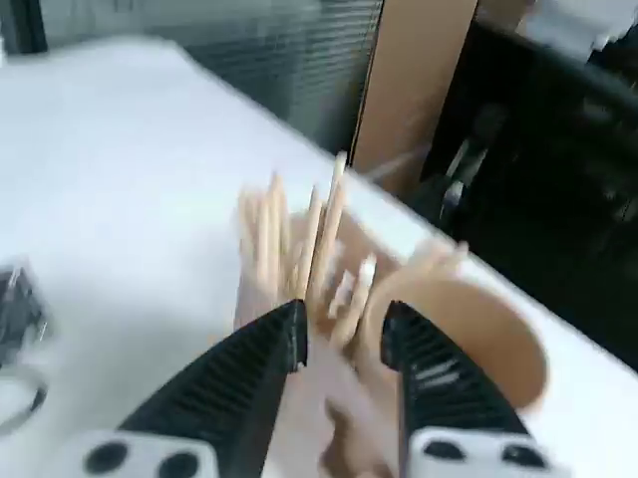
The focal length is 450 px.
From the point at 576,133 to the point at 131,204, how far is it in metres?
0.505

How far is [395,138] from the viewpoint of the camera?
5.100 ft

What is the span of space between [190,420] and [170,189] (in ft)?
1.343

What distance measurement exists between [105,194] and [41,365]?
0.183 m

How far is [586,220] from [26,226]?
0.624 m

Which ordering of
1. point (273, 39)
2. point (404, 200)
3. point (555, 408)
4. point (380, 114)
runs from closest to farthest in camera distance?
1. point (555, 408)
2. point (273, 39)
3. point (380, 114)
4. point (404, 200)

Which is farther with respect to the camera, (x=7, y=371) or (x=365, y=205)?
(x=365, y=205)

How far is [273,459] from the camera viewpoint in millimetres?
293

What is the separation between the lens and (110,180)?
0.449m

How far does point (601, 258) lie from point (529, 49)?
125.1cm

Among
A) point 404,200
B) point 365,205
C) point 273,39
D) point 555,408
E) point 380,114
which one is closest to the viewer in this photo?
point 555,408

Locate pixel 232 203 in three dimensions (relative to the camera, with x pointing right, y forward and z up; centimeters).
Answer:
(-10.2, 46.8, 3.7)

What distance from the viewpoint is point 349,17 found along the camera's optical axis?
1115 mm

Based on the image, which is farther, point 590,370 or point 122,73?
point 122,73

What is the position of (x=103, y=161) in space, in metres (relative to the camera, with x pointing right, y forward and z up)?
(-0.235, 0.467, 0.080)

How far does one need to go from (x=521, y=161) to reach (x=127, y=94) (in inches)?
20.65

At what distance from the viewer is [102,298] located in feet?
1.156

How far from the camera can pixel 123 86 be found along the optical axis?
1.900 ft

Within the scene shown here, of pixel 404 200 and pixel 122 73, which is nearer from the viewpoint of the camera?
pixel 122 73

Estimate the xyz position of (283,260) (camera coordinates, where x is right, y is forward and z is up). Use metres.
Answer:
(-0.024, 0.225, -0.011)

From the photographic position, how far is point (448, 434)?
79 mm

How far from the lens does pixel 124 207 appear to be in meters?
0.427

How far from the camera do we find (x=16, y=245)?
367 millimetres
